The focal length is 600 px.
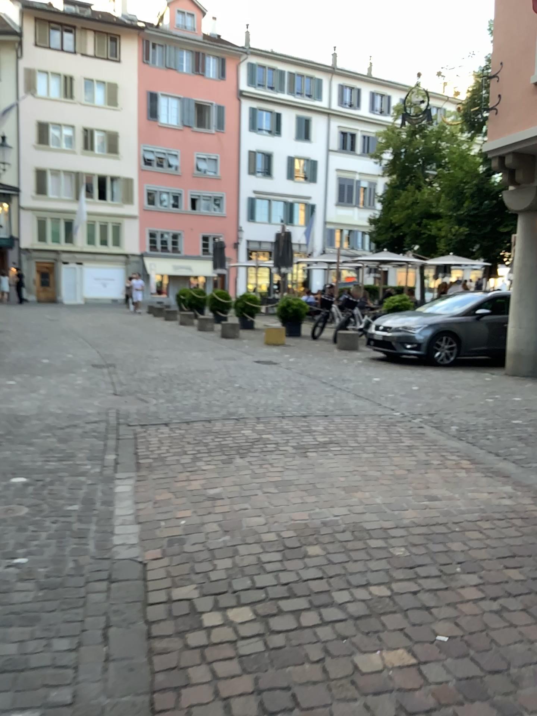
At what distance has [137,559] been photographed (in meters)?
2.85

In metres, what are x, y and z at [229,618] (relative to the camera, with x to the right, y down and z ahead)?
(-0.15, 1.04, 2.33)

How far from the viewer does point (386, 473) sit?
412 centimetres

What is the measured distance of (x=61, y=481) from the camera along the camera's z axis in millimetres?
3959

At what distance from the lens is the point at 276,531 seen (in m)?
3.12

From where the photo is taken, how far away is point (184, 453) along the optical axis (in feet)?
15.2

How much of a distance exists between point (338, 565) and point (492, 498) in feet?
4.49

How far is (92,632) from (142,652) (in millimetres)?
244

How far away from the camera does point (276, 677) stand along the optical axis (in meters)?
1.97

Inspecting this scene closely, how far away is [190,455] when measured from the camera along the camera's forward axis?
4.57 metres

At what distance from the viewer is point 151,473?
4.15 metres

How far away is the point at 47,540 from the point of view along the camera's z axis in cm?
305

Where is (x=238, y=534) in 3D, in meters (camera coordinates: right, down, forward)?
(-0.15, 0.95, 3.10)

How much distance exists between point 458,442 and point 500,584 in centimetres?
249

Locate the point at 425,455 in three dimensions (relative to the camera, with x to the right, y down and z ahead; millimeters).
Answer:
(1196, 802, 4555)

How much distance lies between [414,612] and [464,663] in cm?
33

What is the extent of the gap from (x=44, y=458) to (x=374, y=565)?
275 cm

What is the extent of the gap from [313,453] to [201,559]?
75.8 inches
